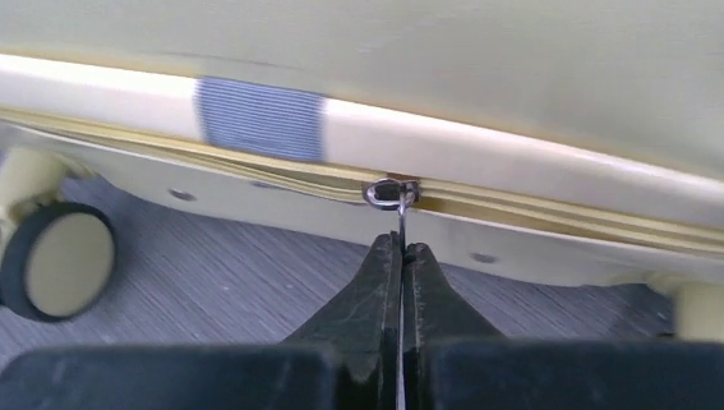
Prompt: How far does pixel x=113, y=368 lie from the point of view of this shot? Reply in plain English.
Response: Pixel x=113, y=368 lies at roughly 35 mm from the camera.

Prompt: Give an estimate of the distance between pixel x=498, y=53 and pixel x=115, y=141. Reply in plain English.
Response: The estimated distance from pixel x=115, y=141 to pixel x=498, y=53 is 102 mm.

Prompt: Distance from pixel x=113, y=368 to pixel x=663, y=197? Reply in plain English.
Response: A string stretched from pixel x=663, y=197 to pixel x=113, y=368 would measure 101 mm.

Prompt: Guess how far pixel x=663, y=197 is from the lens. Reply in plain English.
Response: The distance between the lens and pixel x=663, y=197 is 103 mm.

Prompt: Which has the lower depth value, pixel x=115, y=141 or pixel x=376, y=270? Reply in plain English.
Response: Of pixel x=115, y=141 and pixel x=376, y=270, the one in front from the camera's view is pixel x=376, y=270.

Prompt: What's the z-distance of pixel x=498, y=53 from the camera? Reply in plain English.
Response: The range from the camera to pixel x=498, y=53 is 95 mm.

Prompt: Judge whether pixel x=156, y=144 lies more than 180 mm away from the camera. (Y/N)
Response: N

Prompt: Depth reading at pixel x=374, y=120? Reply in plain English.
Response: Along the camera's viewing axis, pixel x=374, y=120 is 114 mm out.

